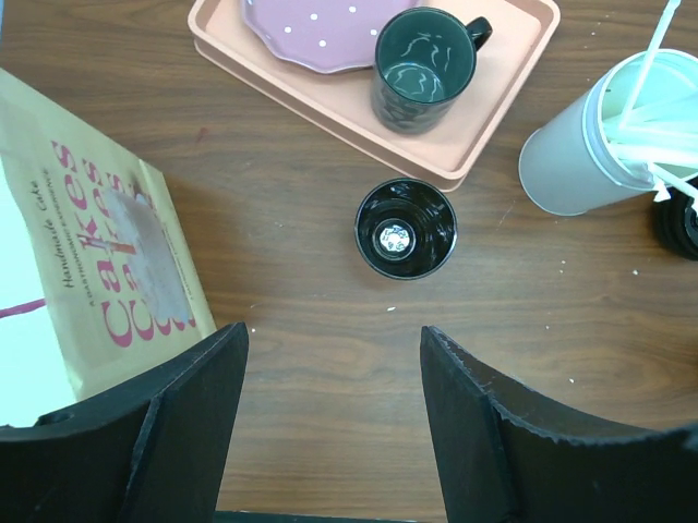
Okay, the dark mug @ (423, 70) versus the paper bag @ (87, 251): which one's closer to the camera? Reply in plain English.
For the dark mug @ (423, 70) versus the paper bag @ (87, 251), closer to the camera is the paper bag.
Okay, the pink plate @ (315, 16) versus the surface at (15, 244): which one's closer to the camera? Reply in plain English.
For the pink plate @ (315, 16) versus the surface at (15, 244), closer to the camera is the surface at (15, 244).
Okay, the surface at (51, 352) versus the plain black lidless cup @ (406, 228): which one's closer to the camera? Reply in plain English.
For the surface at (51, 352) versus the plain black lidless cup @ (406, 228), closer to the camera is the surface at (51, 352).
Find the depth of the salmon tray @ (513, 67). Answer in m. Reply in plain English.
Measured from the camera, the salmon tray @ (513, 67) is 0.47 meters away.
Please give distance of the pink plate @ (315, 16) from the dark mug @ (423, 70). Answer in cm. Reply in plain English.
Between the pink plate @ (315, 16) and the dark mug @ (423, 70), the distance is 13 centimeters.
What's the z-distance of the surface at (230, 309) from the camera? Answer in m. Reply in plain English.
Along the camera's viewing axis, the surface at (230, 309) is 0.46 meters out.
